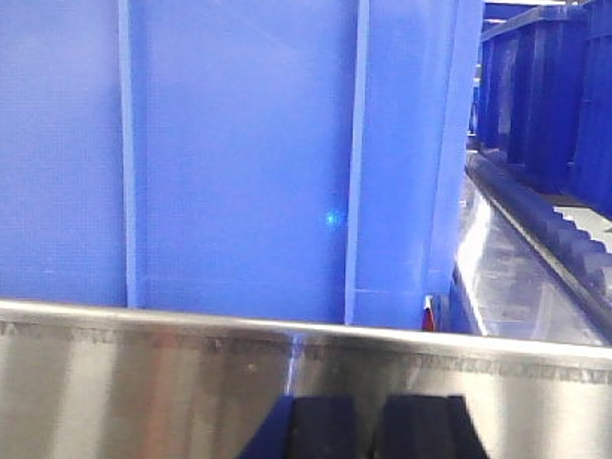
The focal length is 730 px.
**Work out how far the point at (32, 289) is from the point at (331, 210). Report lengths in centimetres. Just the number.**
9.4

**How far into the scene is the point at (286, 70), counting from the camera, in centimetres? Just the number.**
21.2

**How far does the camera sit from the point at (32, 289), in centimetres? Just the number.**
23.1

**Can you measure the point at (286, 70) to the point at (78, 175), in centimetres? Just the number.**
6.9

